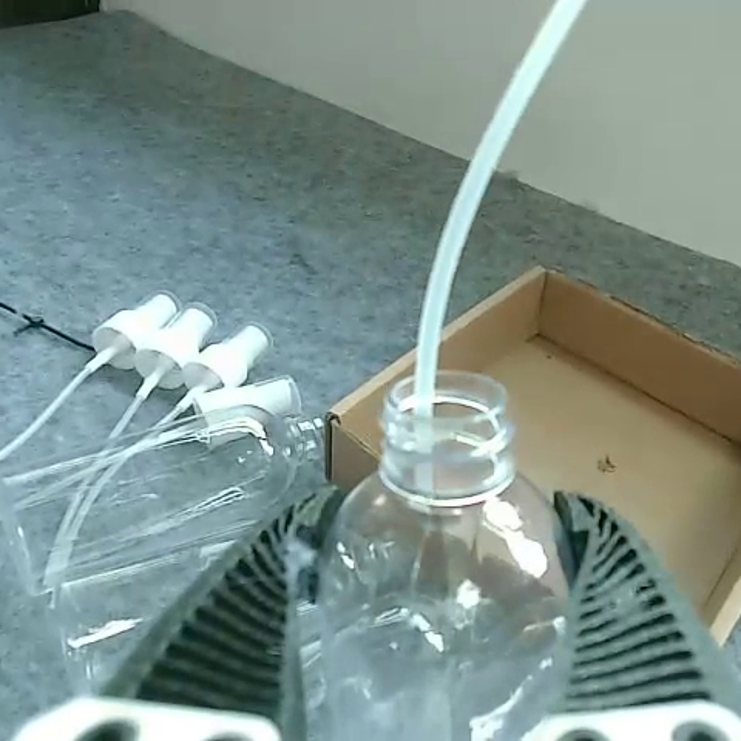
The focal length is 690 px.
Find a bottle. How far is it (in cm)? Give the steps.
Position in the image: (442, 585)
Edges: (320, 556), (558, 556)
Span in pixels = 558 − 320 = 238 px
Real span ≈ 3.7 cm
Distance from the camera = focal length × real span ÷ span in pixels = 690 × 3.7 ÷ 238 = 10.7 cm
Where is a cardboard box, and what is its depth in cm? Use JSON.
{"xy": [635, 417], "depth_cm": 33.5}
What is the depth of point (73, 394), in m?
0.300
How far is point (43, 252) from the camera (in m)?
0.373
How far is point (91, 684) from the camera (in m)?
0.213
